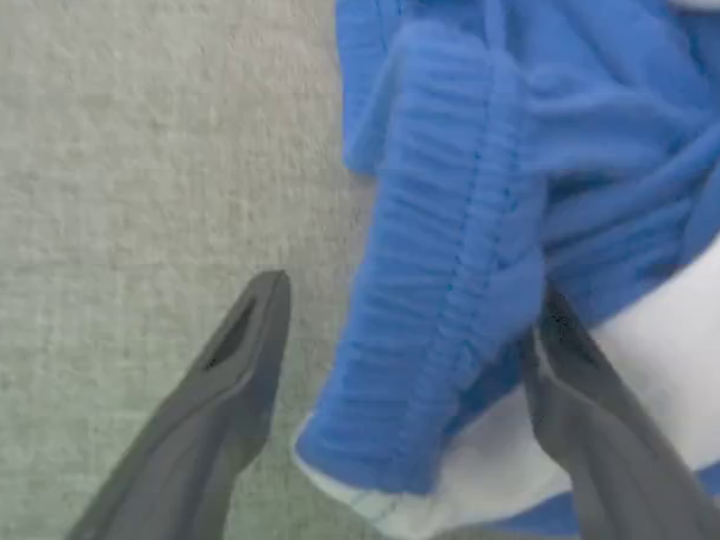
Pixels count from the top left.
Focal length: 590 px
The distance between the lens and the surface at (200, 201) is 12.3 centimeters.
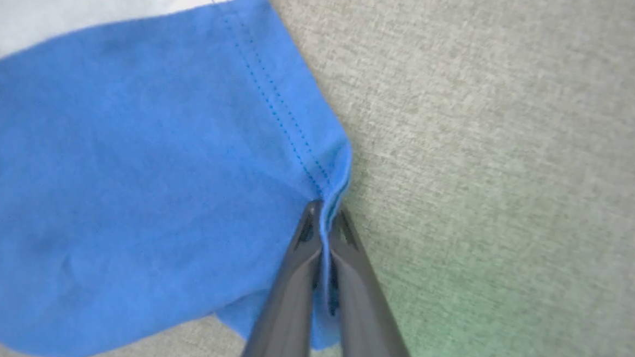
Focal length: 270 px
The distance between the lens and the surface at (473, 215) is 8.8 centimeters.
